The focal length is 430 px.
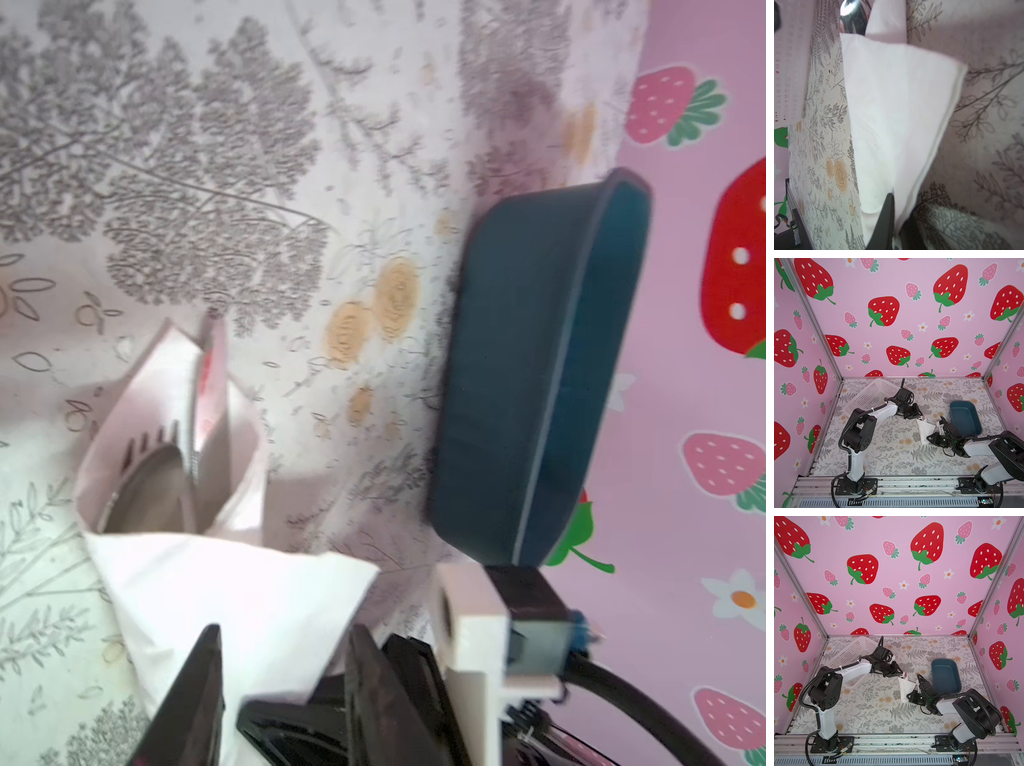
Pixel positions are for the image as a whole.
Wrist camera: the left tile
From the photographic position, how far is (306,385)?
0.615 feet

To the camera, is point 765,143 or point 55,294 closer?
point 55,294

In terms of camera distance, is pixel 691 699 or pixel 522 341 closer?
pixel 522 341

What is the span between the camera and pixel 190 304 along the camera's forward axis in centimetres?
13.1

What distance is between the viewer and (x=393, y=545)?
293mm

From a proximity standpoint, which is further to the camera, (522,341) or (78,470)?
(522,341)

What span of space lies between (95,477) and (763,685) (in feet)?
2.402

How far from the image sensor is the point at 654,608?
614 millimetres

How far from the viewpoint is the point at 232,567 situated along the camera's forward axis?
14.1 cm

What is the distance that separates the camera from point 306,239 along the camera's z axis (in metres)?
0.170

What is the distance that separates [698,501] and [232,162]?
2.022 ft

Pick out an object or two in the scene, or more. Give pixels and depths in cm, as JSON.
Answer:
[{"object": "utensils", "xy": [154, 464], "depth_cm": 13.1}]

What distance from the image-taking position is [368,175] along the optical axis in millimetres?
192

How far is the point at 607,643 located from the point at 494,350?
57.5 centimetres

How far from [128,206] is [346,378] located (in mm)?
121

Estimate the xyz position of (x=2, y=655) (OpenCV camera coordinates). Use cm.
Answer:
(-11.1, 7.5, 10.1)

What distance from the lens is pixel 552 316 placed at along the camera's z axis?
24.1 centimetres

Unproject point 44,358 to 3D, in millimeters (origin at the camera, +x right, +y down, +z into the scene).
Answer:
(-90, -6, 98)
